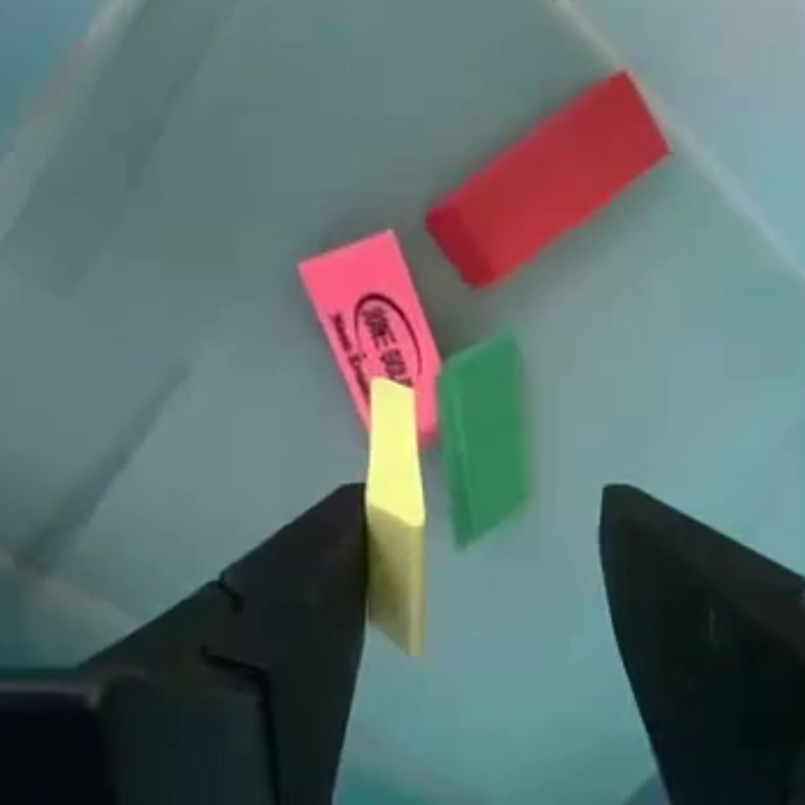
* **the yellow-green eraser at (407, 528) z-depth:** 97 millimeters
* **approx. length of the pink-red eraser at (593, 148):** 50 millimeters
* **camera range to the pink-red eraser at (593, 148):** 153 millimeters
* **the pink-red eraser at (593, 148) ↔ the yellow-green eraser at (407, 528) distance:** 94 millimeters
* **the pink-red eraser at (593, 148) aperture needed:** 21 millimeters
